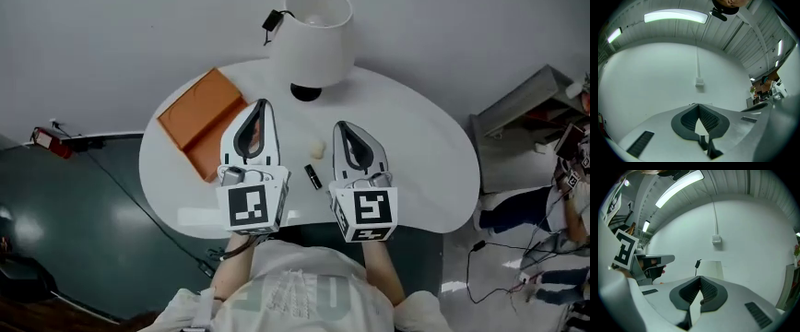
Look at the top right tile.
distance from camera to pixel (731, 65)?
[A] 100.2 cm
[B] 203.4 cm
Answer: [A]
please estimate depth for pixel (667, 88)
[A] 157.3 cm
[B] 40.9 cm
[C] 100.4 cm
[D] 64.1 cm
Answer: [B]
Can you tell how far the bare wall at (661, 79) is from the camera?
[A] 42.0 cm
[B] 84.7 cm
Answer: [A]
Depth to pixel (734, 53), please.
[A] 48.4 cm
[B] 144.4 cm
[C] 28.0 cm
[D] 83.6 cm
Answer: [B]
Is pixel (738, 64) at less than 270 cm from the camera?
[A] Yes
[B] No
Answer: [A]
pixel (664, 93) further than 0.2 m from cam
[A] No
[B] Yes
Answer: [B]
